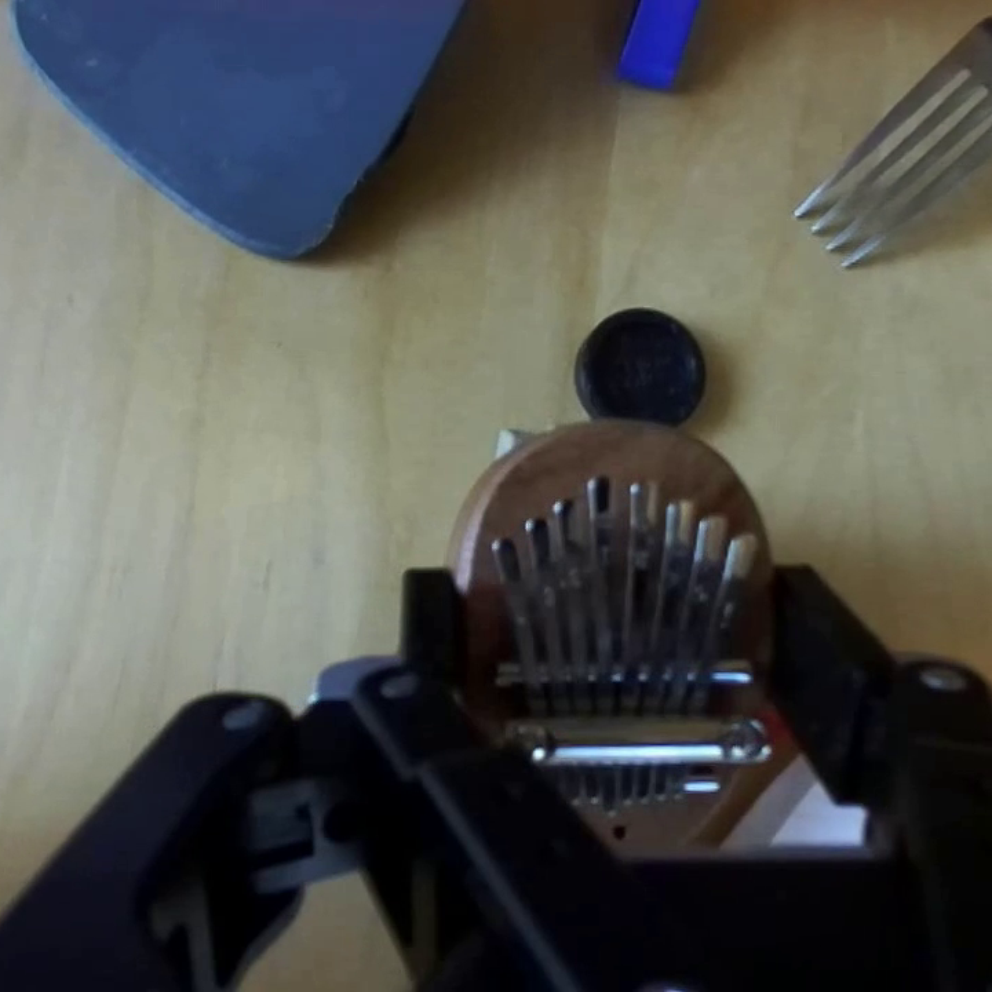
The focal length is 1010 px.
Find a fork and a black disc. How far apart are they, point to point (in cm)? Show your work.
Fork: pixel (948, 130), depth ≈ 25.6 cm
Black disc: pixel (637, 365), depth ≈ 24.7 cm
Offset in the image plane ≈ 10.1 cm
Depth offset = 25.6 - 24.7 = 0.9 cm
Distance = √(offset in the image plane² + depth offset²) = √(10.1² + 0.9²) = 10.1 cm
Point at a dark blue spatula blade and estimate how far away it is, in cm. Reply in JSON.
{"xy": [252, 112], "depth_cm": 23.6}
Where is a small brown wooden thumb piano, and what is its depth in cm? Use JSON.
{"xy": [628, 577], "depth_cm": 15.6}
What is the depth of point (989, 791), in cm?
9.5
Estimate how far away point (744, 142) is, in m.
0.27
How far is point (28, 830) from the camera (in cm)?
22.0
